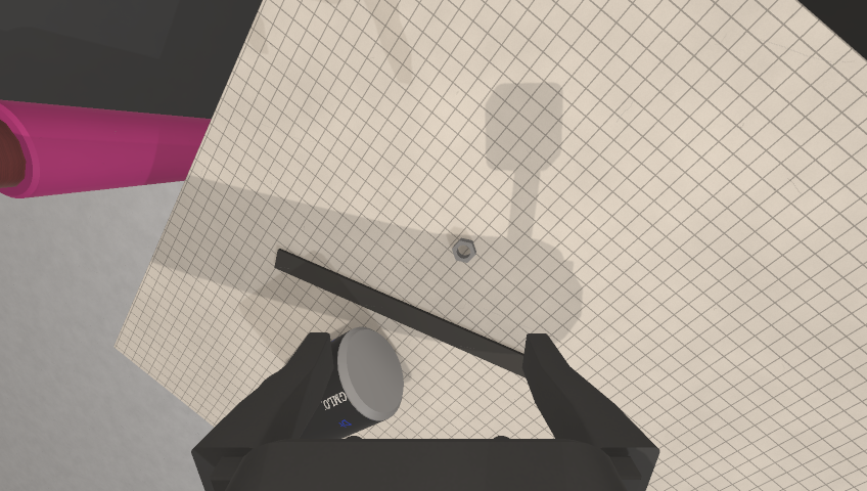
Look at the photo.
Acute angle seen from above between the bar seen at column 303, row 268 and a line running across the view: 20°
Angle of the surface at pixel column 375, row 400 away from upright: 0°
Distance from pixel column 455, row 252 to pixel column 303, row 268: 5.4 inches
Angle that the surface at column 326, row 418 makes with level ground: 3°
